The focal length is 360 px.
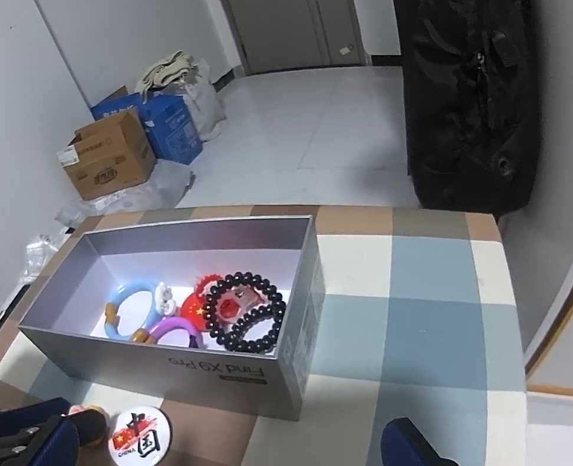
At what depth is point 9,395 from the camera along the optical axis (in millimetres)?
210

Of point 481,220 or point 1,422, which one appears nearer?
point 1,422

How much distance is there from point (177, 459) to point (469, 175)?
1.344 feet

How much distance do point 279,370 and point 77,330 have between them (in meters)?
0.183

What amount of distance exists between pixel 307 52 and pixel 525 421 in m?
2.492

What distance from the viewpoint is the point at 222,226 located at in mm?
227

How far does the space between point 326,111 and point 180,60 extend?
26.68 inches

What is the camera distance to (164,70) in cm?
130.7

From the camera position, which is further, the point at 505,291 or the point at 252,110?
the point at 252,110

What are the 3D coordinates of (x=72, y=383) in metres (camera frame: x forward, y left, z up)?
(0.215, 0.156, -0.105)

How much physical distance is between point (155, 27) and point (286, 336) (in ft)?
6.410

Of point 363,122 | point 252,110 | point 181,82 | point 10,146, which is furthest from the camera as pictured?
point 252,110

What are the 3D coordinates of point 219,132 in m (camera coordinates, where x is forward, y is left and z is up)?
(1.645, 0.295, 0.482)

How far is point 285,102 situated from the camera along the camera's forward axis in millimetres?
1822

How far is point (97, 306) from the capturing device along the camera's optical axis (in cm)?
26.0

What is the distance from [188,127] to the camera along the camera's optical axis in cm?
140.5

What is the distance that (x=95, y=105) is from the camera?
1258 mm

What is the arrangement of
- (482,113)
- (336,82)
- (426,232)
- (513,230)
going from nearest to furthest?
(426,232)
(482,113)
(513,230)
(336,82)

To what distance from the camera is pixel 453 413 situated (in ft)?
0.525

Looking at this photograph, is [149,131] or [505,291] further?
[149,131]

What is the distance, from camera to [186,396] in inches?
7.22

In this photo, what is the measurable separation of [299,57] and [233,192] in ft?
5.129

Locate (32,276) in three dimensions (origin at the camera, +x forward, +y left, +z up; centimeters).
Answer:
(94.4, 80.0, -10.0)
